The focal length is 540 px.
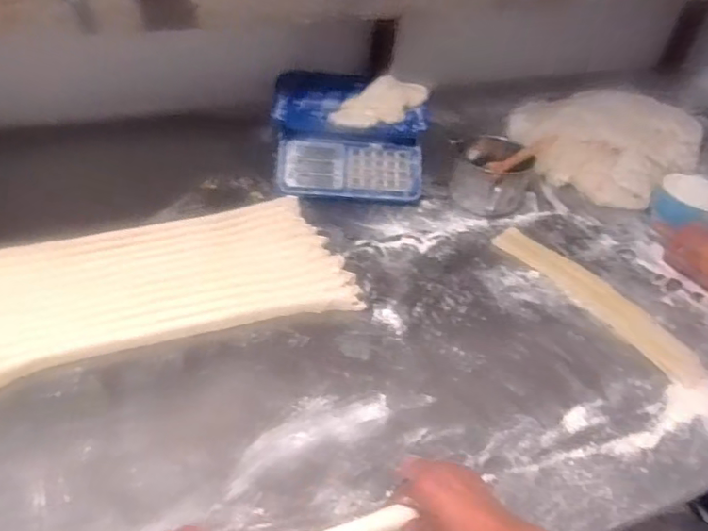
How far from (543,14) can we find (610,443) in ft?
3.015

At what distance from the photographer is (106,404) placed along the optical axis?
2.096 feet

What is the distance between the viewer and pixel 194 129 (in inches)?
46.95

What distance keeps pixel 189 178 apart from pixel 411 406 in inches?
31.02

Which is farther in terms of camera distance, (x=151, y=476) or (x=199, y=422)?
(x=199, y=422)

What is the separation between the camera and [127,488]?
0.560m

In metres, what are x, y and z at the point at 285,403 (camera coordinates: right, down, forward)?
(-0.087, 0.173, 0.665)

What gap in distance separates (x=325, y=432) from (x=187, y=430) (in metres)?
0.164

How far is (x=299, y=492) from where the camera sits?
57.8 centimetres

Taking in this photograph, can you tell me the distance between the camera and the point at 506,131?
4.301ft

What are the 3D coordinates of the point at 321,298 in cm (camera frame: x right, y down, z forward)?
(-5.0, 5.0, 79.6)

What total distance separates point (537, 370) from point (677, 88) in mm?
1461

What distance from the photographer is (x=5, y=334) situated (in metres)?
0.677

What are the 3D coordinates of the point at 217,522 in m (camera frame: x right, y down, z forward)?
(-0.140, 0.263, 0.533)

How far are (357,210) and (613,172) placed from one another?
0.547m

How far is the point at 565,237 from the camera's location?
1.035 meters

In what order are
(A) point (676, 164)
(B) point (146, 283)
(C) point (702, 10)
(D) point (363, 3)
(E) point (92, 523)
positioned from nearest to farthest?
(E) point (92, 523) → (B) point (146, 283) → (D) point (363, 3) → (A) point (676, 164) → (C) point (702, 10)

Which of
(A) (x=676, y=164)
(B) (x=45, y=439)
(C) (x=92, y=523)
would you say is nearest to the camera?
(C) (x=92, y=523)

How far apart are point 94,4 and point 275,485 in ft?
2.474

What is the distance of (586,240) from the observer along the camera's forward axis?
103.8 centimetres

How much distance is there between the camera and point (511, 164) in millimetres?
1066

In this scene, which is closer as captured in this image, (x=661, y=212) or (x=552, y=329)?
(x=552, y=329)

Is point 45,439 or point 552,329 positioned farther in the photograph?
point 552,329
